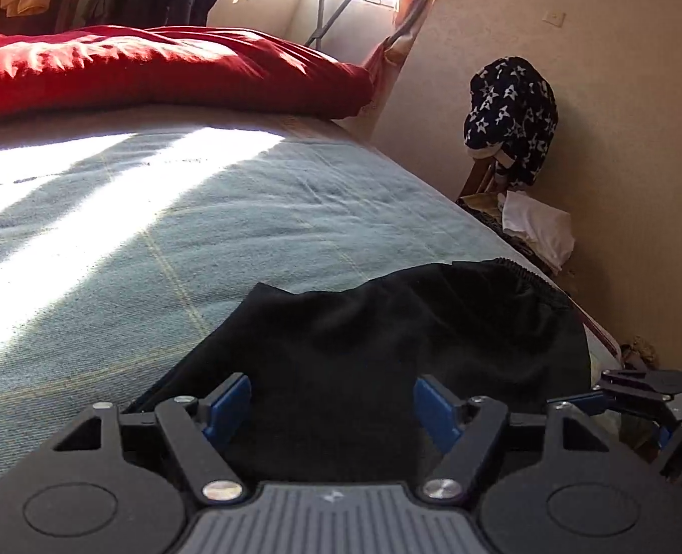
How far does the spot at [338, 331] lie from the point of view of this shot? 252 mm
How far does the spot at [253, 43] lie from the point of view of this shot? 679 mm
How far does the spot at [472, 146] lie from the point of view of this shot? 1161 mm
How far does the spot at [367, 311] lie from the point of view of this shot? 280 mm
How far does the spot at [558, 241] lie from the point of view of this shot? 1051 mm
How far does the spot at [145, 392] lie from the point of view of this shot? 165 mm
